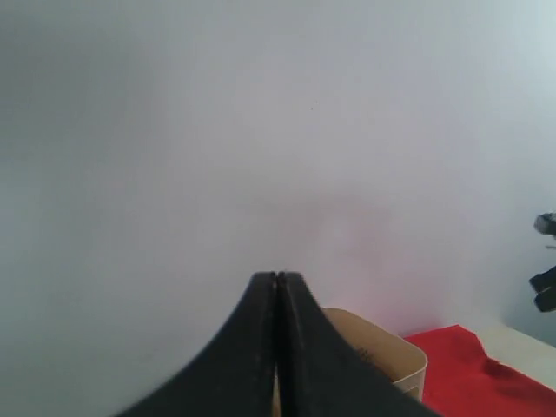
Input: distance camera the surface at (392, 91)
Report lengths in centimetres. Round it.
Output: 81 centimetres.
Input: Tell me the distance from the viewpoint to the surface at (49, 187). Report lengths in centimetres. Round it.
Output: Close to 58 centimetres.
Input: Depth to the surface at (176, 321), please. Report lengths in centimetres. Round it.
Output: Somewhere near 70 centimetres.
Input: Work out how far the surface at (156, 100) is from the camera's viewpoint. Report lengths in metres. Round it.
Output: That's 0.62 metres.
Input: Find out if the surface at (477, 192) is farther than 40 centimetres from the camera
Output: yes
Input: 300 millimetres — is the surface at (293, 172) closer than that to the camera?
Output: no
